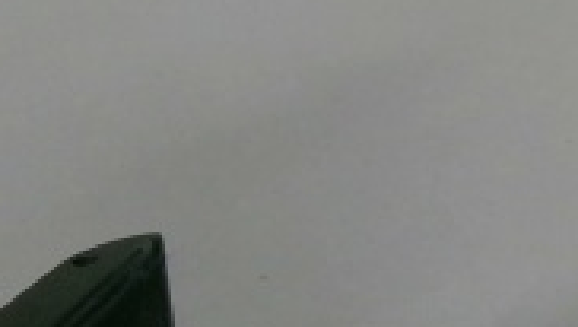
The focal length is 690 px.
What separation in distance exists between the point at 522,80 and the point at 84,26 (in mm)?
106

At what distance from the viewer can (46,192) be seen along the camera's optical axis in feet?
0.495

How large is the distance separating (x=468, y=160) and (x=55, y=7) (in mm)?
109

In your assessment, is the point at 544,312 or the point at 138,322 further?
the point at 544,312

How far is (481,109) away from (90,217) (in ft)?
0.281

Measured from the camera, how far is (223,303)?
0.430 feet

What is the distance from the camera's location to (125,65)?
17.1cm

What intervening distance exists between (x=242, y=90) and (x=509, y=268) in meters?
0.073

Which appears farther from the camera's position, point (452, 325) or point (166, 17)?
point (166, 17)

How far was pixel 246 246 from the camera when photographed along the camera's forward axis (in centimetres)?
13.8

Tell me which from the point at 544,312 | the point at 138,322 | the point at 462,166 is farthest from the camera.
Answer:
the point at 462,166

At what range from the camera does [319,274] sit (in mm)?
132

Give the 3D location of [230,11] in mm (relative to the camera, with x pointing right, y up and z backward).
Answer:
(-13, 37, -180)

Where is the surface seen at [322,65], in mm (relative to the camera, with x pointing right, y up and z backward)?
(9, 23, -166)

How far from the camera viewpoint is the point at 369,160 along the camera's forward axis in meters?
0.148

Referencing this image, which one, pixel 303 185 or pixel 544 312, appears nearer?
pixel 544 312

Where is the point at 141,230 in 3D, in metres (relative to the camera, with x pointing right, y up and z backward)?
(-0.028, -0.013, -0.143)

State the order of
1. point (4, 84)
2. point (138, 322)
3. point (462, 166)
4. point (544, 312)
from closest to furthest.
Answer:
1. point (138, 322)
2. point (544, 312)
3. point (462, 166)
4. point (4, 84)

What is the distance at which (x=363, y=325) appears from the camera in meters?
0.125

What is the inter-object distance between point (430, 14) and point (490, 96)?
0.100 ft

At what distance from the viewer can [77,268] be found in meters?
0.085

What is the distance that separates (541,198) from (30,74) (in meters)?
0.118

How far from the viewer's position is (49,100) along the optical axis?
0.545 feet
